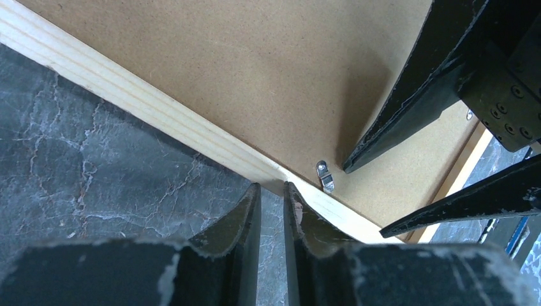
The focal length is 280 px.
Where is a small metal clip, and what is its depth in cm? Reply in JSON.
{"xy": [323, 174], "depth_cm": 17.1}
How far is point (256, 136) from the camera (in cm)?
14.7
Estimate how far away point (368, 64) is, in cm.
16.5
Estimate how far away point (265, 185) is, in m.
0.15
